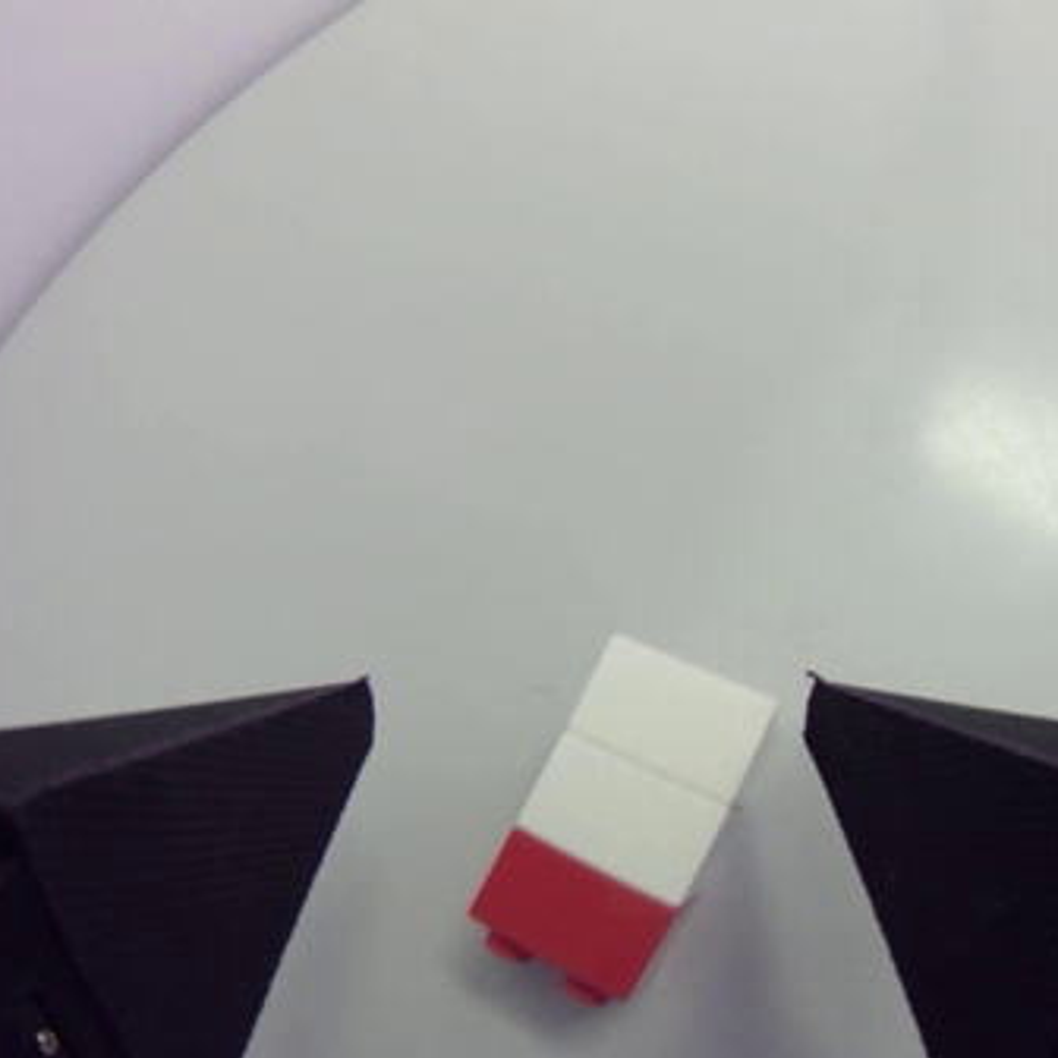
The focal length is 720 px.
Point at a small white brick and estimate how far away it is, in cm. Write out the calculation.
Position in the image: (669, 713)
Endpoints: (650, 766), (694, 668)
Apparent size = √((694 - 650)² + (766 - 668)²) = 107 px
Physical size ≈ 1.8 cm
Depth = focal length · physical size / apparent size = 720 · 1.8 / 107 = 12.1 cm
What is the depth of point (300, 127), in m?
0.30
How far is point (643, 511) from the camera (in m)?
0.17
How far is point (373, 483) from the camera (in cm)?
19.0
